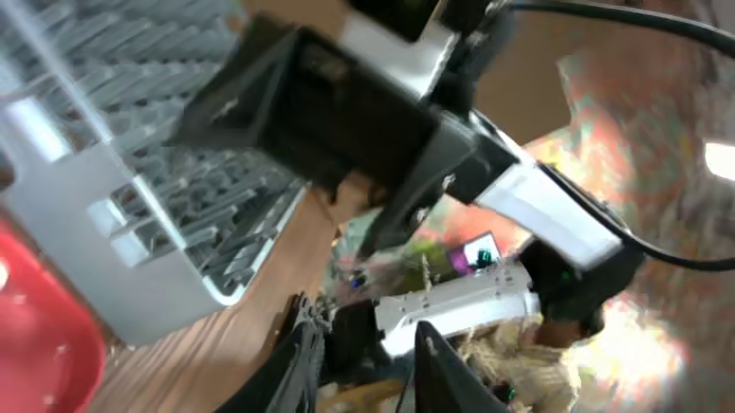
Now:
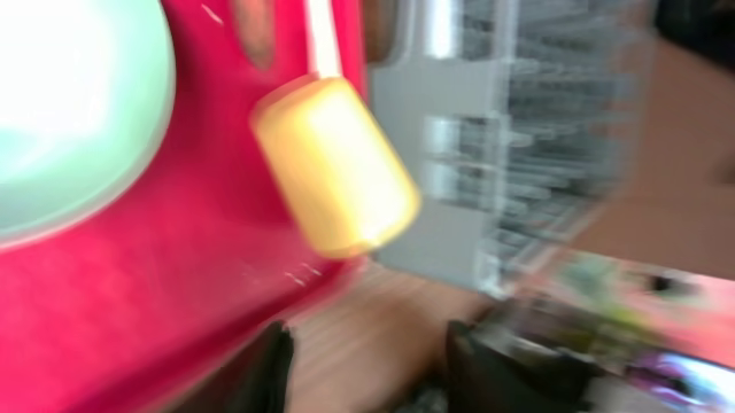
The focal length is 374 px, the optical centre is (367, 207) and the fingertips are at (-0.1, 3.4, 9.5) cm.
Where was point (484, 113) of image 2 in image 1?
[125, 180]
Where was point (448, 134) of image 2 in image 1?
[108, 211]
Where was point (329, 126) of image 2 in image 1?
out of view
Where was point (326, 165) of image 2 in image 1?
out of view
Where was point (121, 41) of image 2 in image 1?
out of view
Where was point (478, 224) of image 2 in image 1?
[179, 262]
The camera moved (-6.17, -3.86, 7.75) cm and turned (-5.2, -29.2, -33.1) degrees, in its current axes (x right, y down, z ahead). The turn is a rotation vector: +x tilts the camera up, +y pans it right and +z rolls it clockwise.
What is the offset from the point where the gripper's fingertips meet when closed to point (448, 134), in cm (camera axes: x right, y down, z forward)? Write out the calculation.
In image 1: (108, 211)
Lens distortion: small
With the camera's turn undone = (108, 211) rotated by (5.2, 29.2, 33.1) degrees = (361, 109)
Shift in x = 361 - 448 = -87 px
Pixels from centre = 361 - 367 = -6 px
Depth = (focal length * move right - pixels from centre * move ahead) / shift = (374 * (-6.17) - (-6) * 7.75) / (-87) = (-2307.58 - (-46.5)) / (-87) = -2261.08 / (-87) = 26.0 cm
Right of the camera = (x - centre x) * depth / focal length = (448 - 367) * 26.0 / 374 = 5.6 cm
Down from the camera = (y - centre y) * depth / focal length = (134 - 207) * 26.0 / 374 = -5.1 cm
From the fingertips = (right, down, depth) - fingertips = (5.6, -5.1, 26.0) - (-0.1, 3.4, 9.5) = (5.7, -8.5, 16.5) cm
Would the fingertips close on that exact spot? no
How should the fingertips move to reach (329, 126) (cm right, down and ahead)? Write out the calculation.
In image 1: out of view, so can't triangulate
Depth by eye ~ 16.3 cm
Right of the camera = (x - centre x) * depth / focal length = (329 - 367) * 16.3 / 374 = -1.7 cm
Down from the camera = (y - centre y) * depth / focal length = (126 - 207) * 16.3 / 374 = -3.5 cm
From the fingertips = (right, down, depth) - fingertips = (-1.7, -3.5, 16.3) - (-0.1, 3.4, 9.5) = (-1.6, -6.9, 6.8) cm
Would the fingertips close on that exact spot? no
